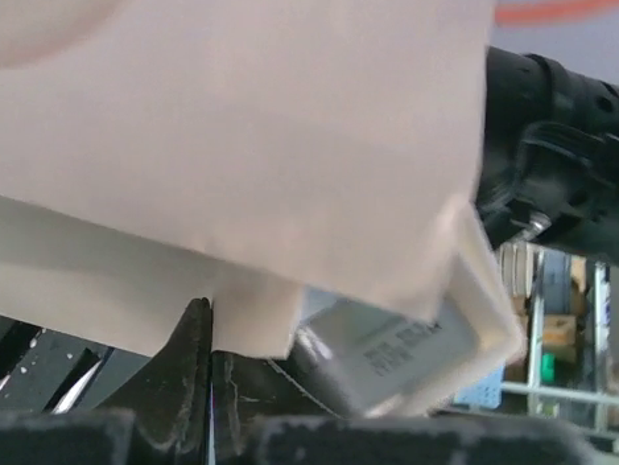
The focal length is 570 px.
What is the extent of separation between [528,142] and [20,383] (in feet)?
1.015

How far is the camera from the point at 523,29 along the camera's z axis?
2.314 ft

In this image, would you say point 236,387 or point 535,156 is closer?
point 236,387

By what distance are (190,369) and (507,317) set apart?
0.069 meters

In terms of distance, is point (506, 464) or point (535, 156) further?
point (535, 156)

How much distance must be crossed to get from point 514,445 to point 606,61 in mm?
776

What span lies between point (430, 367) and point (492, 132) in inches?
2.98

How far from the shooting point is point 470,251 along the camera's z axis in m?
0.128

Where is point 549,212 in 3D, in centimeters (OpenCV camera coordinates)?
(7.0, -0.6, 18.2)

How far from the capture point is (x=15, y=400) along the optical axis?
0.324m

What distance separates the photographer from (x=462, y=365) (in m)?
0.123

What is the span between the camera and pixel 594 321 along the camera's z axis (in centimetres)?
372.7

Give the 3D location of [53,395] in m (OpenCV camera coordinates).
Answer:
(-0.169, 0.108, 0.351)

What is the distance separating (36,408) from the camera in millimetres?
338

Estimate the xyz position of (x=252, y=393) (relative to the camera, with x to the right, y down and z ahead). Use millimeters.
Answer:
(-9, 24, 83)

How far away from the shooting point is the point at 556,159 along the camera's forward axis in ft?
0.570

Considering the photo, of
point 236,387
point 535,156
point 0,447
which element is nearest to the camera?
point 0,447

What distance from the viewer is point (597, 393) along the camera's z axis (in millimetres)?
3615

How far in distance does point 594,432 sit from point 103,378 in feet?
12.919

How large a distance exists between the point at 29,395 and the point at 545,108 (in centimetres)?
32.2

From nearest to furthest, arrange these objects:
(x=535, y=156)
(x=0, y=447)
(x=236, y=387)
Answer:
(x=0, y=447) < (x=236, y=387) < (x=535, y=156)

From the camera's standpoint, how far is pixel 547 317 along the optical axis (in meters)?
3.796
